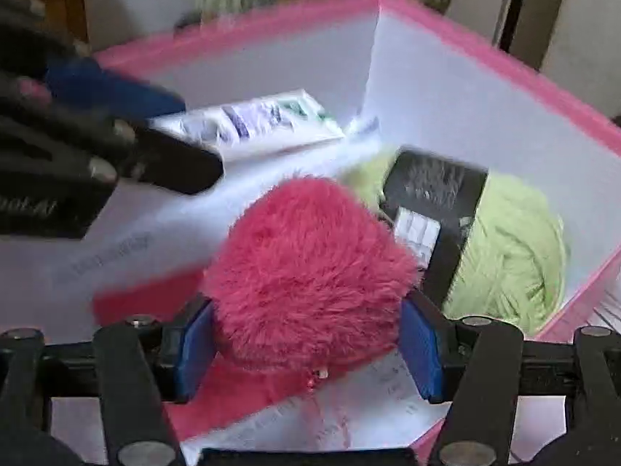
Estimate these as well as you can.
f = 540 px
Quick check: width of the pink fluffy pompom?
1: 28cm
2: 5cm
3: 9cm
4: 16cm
2
